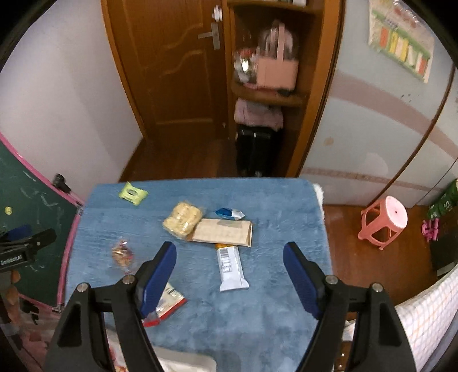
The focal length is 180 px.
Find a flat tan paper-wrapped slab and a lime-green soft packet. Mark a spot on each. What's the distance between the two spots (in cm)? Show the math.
Flat tan paper-wrapped slab: at (223, 233), depth ≈ 33.4 cm
Lime-green soft packet: at (132, 194), depth ≈ 41.3 cm
Difference in the image plane ≈ 25.6 cm
Depth difference = 41.3 - 33.4 = 7.9 cm
Total distance = √(difference in the image plane² + depth difference²) = √(25.6² + 7.9²) = 26.8 cm
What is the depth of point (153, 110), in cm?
129.8
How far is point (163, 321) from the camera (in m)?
0.265
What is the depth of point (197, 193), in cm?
42.1
